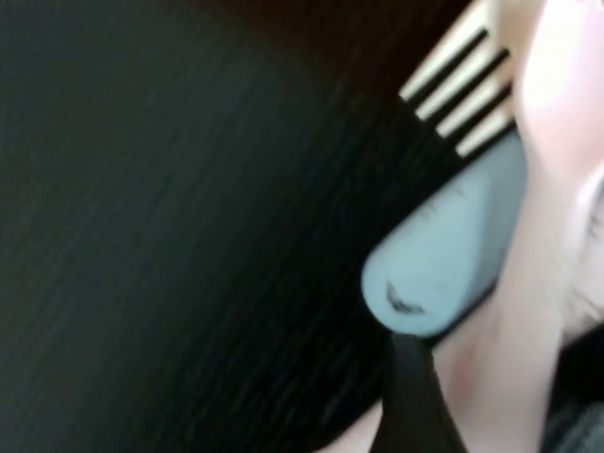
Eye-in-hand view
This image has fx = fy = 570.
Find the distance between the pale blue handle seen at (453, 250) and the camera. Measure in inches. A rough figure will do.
5 inches

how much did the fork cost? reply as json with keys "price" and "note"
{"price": null, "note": "can't tell the price from a photo"}

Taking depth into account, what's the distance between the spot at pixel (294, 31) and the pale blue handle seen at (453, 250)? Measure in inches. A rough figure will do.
3 inches

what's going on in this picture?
it's a blurry close-up of some pastel utensils bunched together on the right, over a dark surface.

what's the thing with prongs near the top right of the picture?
it's a cream-colored fork.

